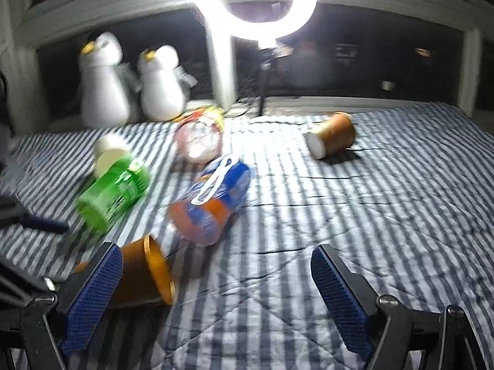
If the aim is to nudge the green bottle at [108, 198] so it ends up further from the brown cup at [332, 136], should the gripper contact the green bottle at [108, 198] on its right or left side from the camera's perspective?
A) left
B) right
B
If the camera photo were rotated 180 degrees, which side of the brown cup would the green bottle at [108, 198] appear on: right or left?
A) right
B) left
A
